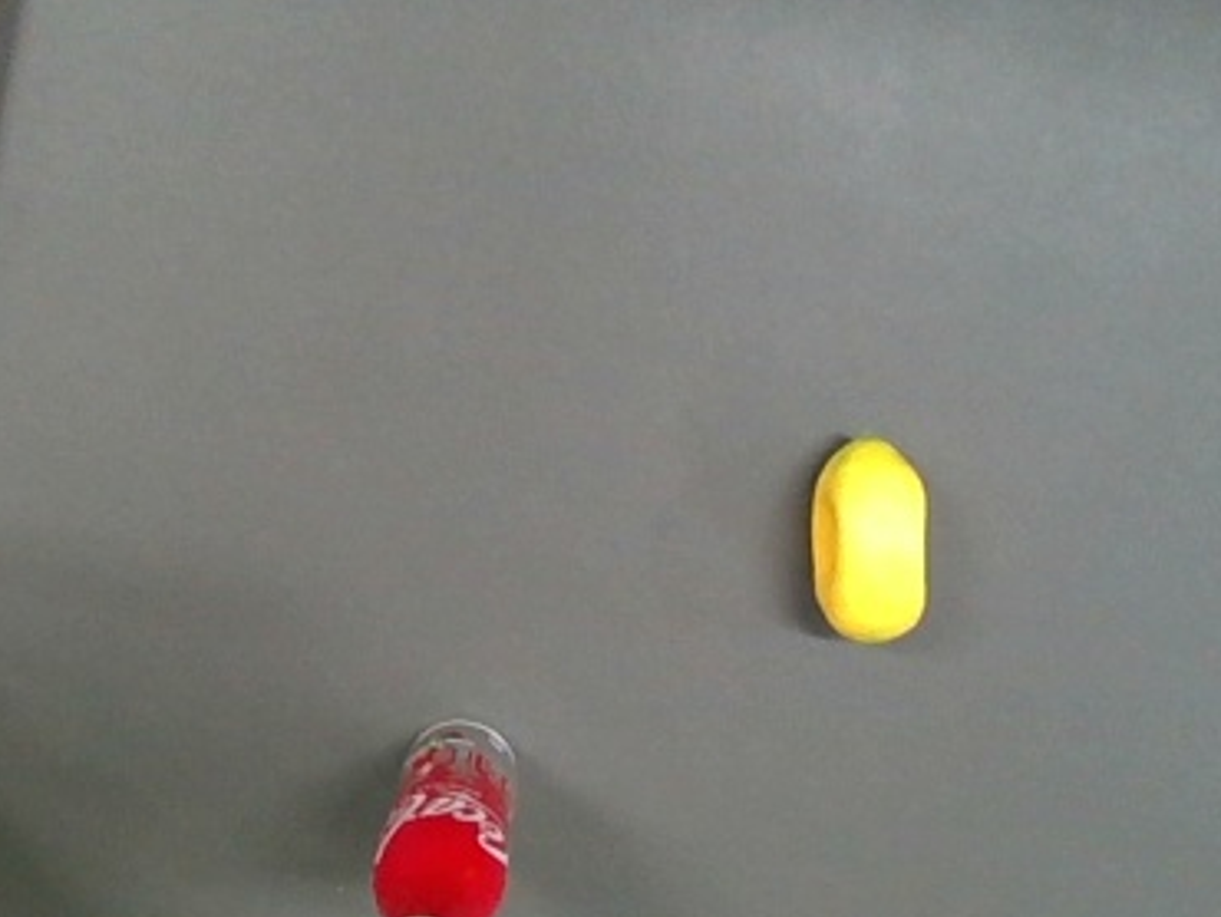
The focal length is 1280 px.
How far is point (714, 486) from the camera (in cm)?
56.0
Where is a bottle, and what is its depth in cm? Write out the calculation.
Pixel: (443, 836)
Edges: (374, 865), (505, 875)
Apparent size = √((505 - 374)² + (875 - 865)²) = 131 px
True size ≈ 5.0 cm
Depth = focal length · true size / apparent size = 1280 · 5.0 / 131 = 48.9 cm
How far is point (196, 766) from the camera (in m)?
0.602
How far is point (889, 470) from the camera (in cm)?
52.1
